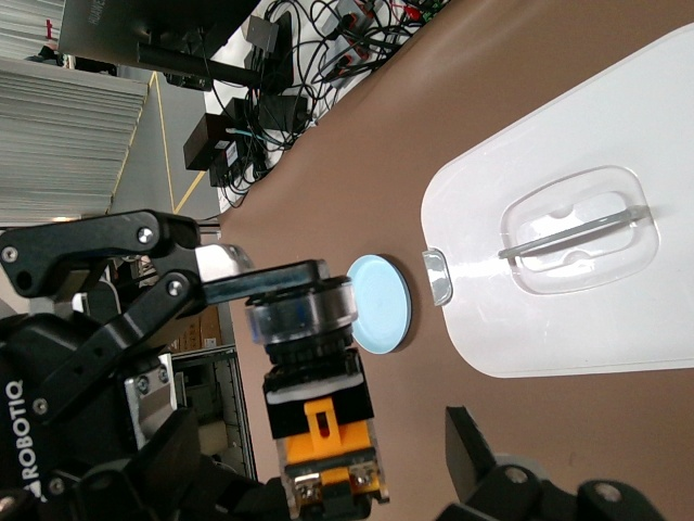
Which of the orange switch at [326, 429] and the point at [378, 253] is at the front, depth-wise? Closer: the orange switch at [326, 429]
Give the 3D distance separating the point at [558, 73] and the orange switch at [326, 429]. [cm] I get 54.4 cm.
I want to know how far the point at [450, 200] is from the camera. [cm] It's roughly 46.7 cm from the lens.
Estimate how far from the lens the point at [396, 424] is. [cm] Estimated at 77.4 cm.
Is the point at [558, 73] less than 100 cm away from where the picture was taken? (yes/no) yes
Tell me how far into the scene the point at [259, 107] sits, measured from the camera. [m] 1.075 m, roughly.
